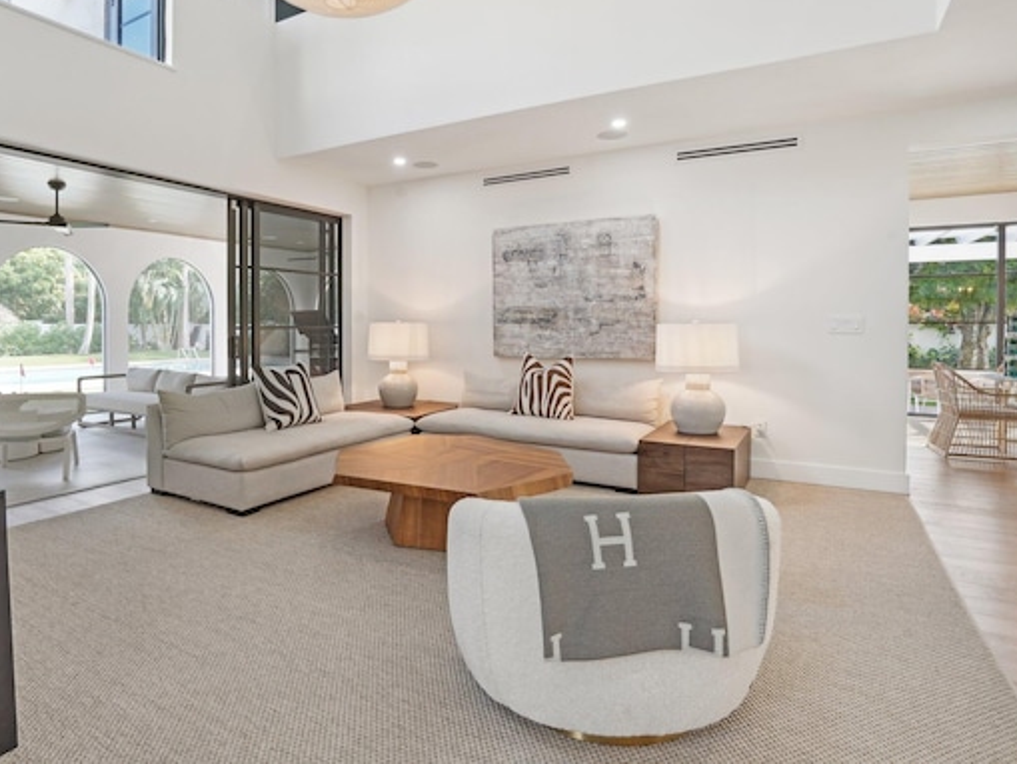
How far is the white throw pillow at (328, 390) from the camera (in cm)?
534.0
